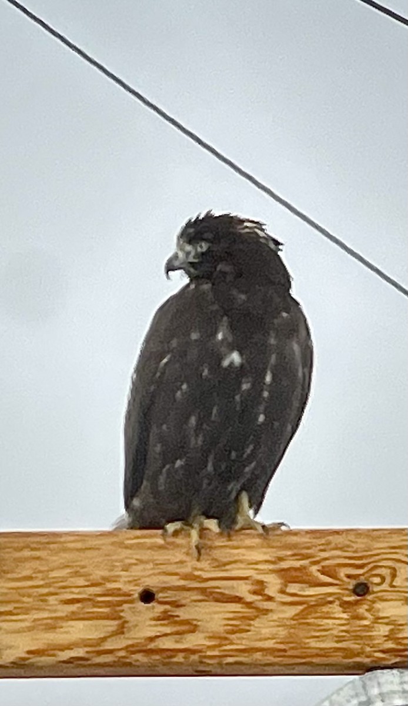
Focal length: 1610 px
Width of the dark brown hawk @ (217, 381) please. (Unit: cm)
approximately 19.0 centimeters
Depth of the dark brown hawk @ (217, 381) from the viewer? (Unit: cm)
approximately 173.8 centimeters
